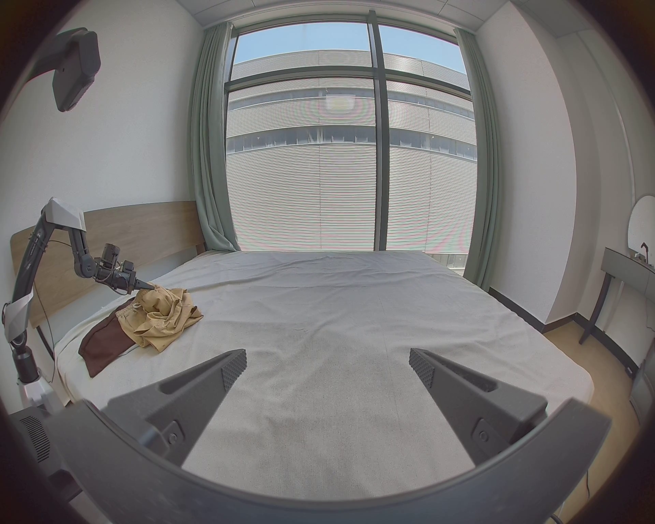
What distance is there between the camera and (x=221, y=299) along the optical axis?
69.2 centimetres

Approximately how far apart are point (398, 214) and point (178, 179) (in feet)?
6.21

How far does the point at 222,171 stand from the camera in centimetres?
124.0

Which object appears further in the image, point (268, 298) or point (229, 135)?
point (229, 135)

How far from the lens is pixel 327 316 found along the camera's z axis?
0.59m

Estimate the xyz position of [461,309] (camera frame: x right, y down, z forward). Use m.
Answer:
(0.525, 0.183, 0.576)

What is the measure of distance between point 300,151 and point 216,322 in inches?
54.90

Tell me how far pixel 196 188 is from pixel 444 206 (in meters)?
2.14

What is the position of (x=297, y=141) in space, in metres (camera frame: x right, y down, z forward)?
(-0.246, -1.016, 1.302)

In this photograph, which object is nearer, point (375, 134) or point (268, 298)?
point (268, 298)

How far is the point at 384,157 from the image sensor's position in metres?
1.25

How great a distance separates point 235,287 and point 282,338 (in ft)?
1.52

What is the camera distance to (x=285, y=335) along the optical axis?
0.50 meters

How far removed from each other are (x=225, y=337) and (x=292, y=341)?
0.22 m

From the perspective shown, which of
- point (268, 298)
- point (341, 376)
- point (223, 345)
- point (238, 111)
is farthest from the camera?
point (238, 111)

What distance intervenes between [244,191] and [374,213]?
1.15 metres

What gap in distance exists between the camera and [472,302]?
2.024ft

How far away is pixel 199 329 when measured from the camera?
0.50 metres

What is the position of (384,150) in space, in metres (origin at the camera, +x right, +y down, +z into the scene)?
(0.464, -0.894, 1.231)

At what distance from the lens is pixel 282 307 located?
2.121 feet

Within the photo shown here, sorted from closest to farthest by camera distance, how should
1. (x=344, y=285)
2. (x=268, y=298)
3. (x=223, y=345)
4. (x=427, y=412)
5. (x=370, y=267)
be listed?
(x=427, y=412) < (x=223, y=345) < (x=268, y=298) < (x=344, y=285) < (x=370, y=267)

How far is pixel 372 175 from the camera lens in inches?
55.51

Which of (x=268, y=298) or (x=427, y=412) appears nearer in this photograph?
(x=427, y=412)
